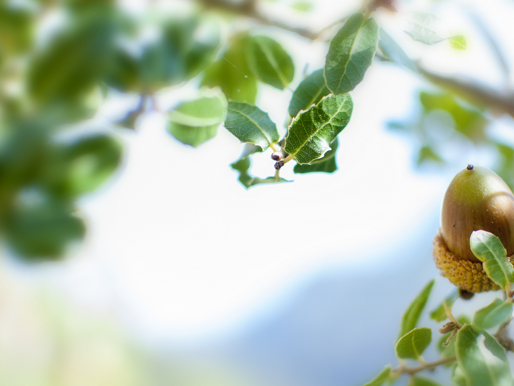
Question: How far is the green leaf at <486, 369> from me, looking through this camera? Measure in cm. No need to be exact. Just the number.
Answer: 12

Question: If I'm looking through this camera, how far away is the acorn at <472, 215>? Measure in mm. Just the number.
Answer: 139

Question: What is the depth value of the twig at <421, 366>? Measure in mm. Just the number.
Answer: 137

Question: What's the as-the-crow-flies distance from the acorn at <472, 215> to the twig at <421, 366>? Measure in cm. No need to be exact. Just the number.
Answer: 3

